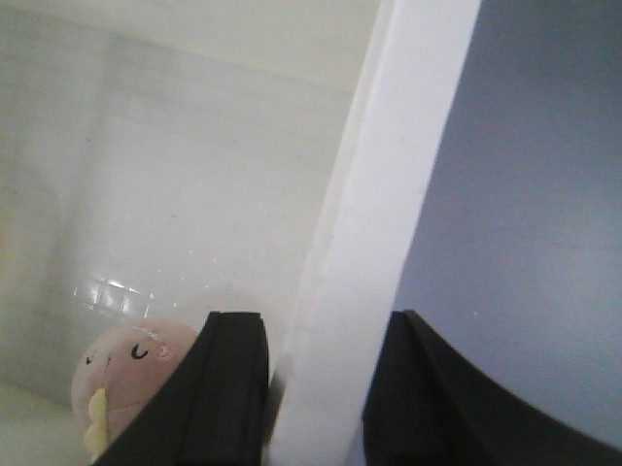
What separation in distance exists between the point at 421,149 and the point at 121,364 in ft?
0.742

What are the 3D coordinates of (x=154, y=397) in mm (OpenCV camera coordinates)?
(-26, 31, 82)

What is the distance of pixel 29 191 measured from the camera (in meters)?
0.349

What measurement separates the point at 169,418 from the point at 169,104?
293mm

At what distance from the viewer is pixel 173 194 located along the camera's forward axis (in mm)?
335

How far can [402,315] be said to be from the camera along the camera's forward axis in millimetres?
111

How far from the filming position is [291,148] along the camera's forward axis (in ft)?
1.065

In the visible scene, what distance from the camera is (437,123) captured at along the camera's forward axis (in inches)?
3.33

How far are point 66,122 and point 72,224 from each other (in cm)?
7.4

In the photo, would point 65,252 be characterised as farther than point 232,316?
Yes

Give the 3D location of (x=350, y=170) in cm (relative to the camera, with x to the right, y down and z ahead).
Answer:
(0.7, -0.8, 8.4)

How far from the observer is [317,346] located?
82mm

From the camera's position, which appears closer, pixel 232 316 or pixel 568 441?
pixel 568 441

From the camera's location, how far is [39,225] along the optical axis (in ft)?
1.140

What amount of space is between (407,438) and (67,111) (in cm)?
35.0

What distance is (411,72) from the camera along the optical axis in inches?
3.35

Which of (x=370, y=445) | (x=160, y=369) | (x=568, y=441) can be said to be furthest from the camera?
(x=160, y=369)

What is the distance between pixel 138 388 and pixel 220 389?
19.1 centimetres

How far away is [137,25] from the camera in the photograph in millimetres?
313

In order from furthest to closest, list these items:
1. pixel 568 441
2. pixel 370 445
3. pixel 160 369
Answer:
pixel 160 369, pixel 370 445, pixel 568 441

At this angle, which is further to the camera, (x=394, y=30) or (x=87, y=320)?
(x=87, y=320)

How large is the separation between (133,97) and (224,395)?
0.303m

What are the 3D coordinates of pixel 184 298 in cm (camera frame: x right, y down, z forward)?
(-8.6, 5.6, 32.8)
